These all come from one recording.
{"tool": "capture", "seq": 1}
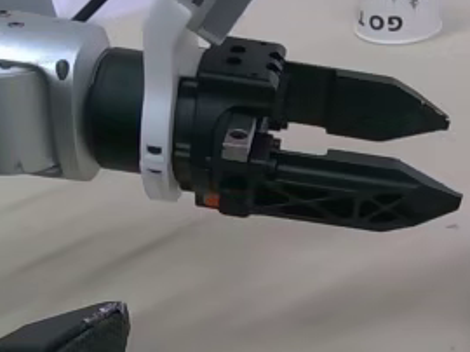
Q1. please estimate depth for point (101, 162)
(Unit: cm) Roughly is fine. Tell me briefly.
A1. Looks like 28 cm.

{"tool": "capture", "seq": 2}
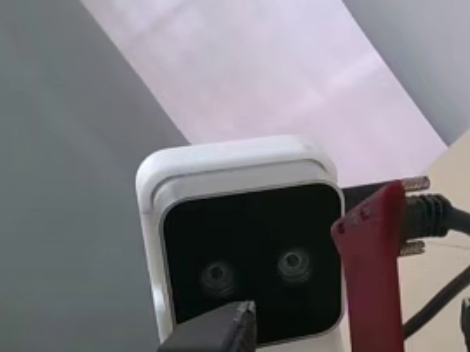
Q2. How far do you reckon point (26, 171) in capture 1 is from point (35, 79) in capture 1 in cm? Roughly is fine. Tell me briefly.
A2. ~4 cm

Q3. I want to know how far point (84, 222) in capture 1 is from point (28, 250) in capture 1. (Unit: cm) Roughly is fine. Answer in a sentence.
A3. I get 4 cm.

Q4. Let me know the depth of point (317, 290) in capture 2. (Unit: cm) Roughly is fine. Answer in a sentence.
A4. I'd estimate 16 cm.

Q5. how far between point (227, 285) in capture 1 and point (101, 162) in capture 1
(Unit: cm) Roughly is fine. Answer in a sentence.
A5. They're about 11 cm apart.

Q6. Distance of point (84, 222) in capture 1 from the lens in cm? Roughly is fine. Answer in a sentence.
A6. I'd estimate 43 cm.

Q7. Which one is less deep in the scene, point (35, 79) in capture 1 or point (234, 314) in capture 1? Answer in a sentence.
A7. That would be point (35, 79) in capture 1.

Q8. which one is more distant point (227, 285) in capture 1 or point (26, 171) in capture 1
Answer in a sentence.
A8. It's point (227, 285) in capture 1.

